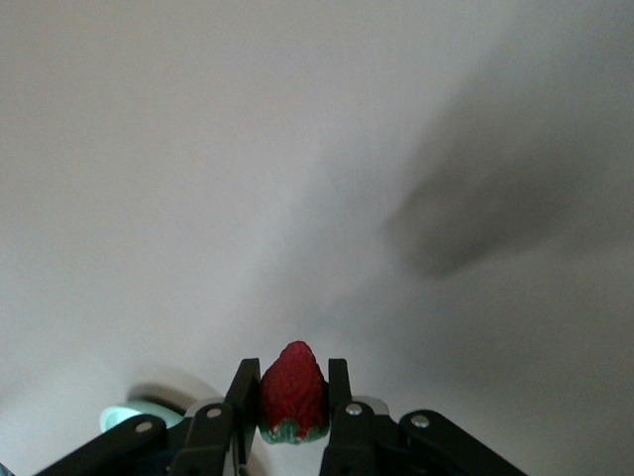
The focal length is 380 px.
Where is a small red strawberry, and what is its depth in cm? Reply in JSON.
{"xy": [293, 387], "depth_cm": 13.9}
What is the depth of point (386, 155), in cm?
18.0
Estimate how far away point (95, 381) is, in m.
0.418
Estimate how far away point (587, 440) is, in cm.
20.0
